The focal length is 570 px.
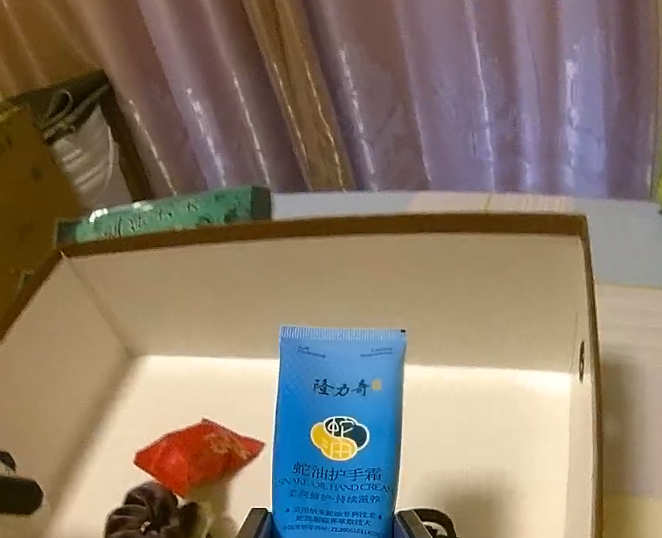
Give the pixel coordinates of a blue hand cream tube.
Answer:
[338, 462]

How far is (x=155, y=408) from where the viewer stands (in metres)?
0.396

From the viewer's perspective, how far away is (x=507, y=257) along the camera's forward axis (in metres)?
0.288

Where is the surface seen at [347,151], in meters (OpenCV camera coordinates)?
(0.042, -0.298, 1.435)

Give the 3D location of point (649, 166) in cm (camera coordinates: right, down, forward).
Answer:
(75.6, -28.0, 122.9)

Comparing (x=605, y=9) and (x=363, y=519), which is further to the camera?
(x=605, y=9)

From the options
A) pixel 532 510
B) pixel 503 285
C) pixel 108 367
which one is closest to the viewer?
pixel 532 510

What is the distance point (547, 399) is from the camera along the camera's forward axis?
12.63 inches

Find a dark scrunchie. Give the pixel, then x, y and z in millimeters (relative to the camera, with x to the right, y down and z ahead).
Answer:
(146,522), at (-102, 134, 280)

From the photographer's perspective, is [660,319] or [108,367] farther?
[108,367]

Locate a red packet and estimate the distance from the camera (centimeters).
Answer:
[196, 455], 31.3 centimeters

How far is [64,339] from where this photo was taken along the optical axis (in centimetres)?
38.2

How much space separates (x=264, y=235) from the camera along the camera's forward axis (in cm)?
32.6

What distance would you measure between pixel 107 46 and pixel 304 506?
159.7 cm

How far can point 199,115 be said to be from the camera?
1.488 metres

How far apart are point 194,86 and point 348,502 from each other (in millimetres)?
1463

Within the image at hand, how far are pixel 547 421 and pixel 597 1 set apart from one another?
107.3cm

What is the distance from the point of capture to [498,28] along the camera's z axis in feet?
3.822

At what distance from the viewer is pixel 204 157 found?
1.564 meters

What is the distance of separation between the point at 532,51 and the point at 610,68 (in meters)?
0.177
